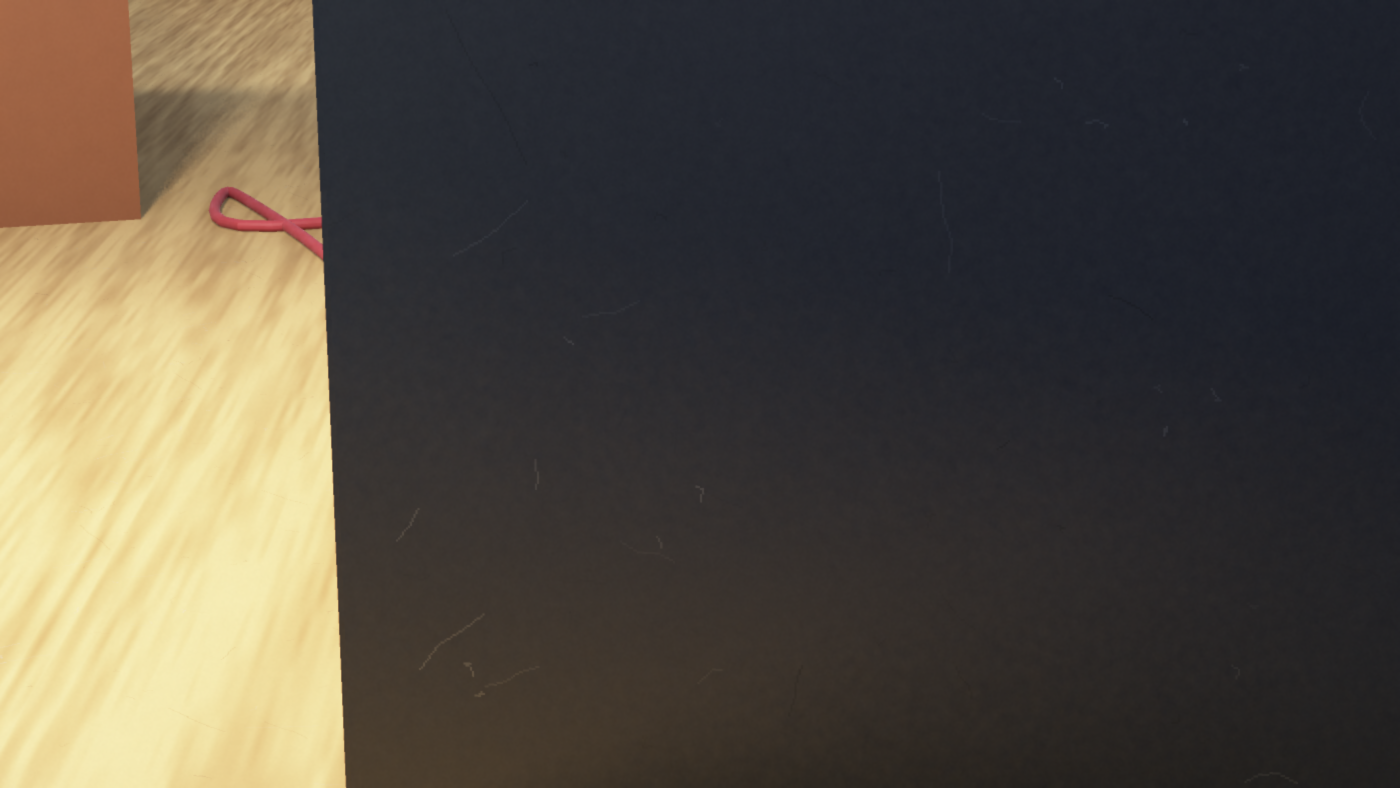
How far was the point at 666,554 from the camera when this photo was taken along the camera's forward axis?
1.474 feet

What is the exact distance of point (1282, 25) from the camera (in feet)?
1.354

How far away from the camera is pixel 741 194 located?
17.03 inches

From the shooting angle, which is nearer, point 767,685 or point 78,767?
point 767,685

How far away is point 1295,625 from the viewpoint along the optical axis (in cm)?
43.5

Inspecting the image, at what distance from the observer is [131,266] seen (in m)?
0.963

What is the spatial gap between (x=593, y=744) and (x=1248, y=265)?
134 millimetres

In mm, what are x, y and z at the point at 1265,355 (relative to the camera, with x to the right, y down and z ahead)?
(87, -6, 425)

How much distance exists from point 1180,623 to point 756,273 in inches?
3.44

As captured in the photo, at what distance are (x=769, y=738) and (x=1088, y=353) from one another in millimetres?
84

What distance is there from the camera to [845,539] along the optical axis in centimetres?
44.4

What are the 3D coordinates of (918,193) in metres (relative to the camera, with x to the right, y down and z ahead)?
(0.034, -0.031, 0.428)

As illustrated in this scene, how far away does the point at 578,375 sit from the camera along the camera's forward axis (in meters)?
0.444

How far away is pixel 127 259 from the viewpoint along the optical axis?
3.200ft

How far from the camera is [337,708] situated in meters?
0.538

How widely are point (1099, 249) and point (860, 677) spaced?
81 mm

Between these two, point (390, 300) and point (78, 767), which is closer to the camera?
point (390, 300)

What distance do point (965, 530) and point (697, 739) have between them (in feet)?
0.190

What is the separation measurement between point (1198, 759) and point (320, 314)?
19.43 inches

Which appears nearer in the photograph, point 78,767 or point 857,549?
point 857,549

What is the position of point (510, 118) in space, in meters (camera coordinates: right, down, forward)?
(-0.030, -0.044, 0.436)
